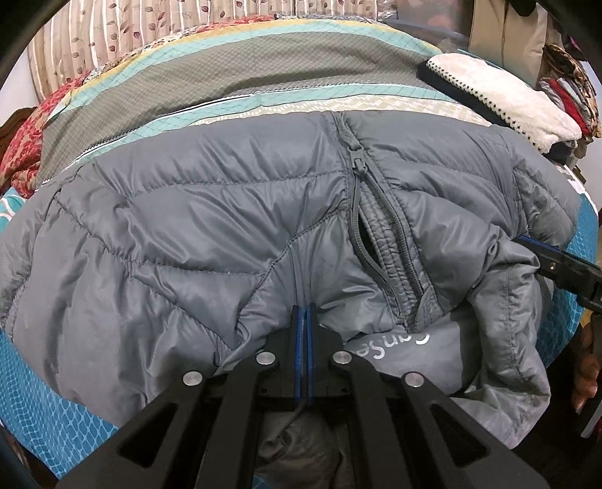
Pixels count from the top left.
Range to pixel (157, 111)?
14.8 inches
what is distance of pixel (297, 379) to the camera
2.7 inches
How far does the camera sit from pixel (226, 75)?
15.7 inches
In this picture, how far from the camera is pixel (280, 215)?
4.1 inches
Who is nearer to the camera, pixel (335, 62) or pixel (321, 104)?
pixel (321, 104)
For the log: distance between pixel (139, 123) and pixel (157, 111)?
2.0 inches
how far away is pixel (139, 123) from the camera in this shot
14.6 inches
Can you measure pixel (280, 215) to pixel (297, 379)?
2.7 inches
